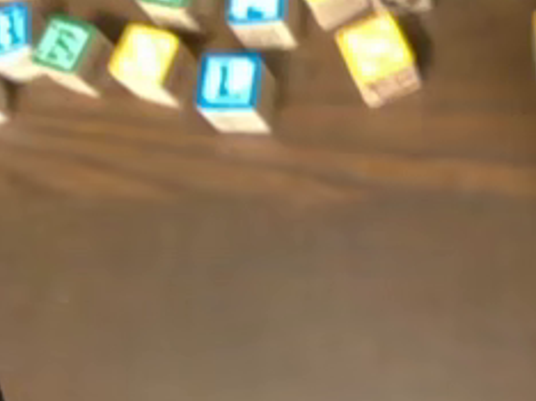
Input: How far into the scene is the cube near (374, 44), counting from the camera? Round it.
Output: About 36 cm.
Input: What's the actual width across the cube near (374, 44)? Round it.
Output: About 3 cm.
